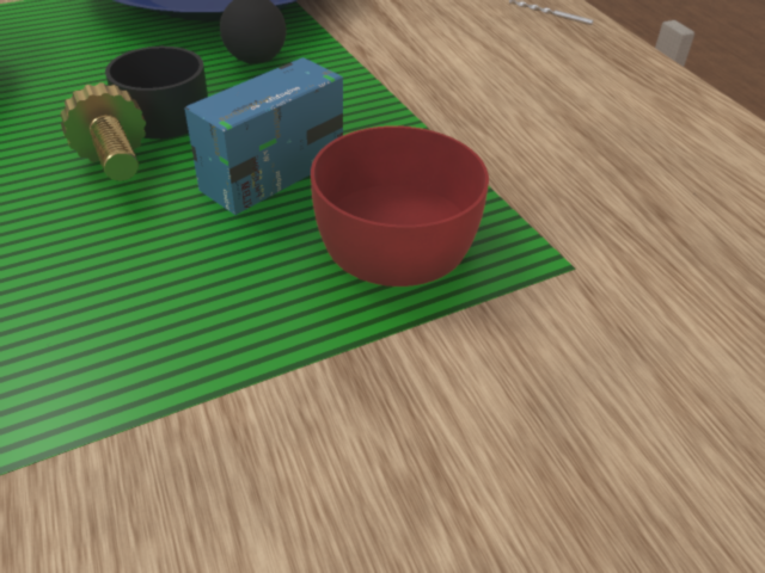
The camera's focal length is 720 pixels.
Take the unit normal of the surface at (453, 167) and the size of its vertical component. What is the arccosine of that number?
86°
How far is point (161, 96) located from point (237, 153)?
79 millimetres
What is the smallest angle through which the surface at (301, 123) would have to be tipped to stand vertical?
0°
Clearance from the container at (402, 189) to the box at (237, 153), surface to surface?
26 millimetres
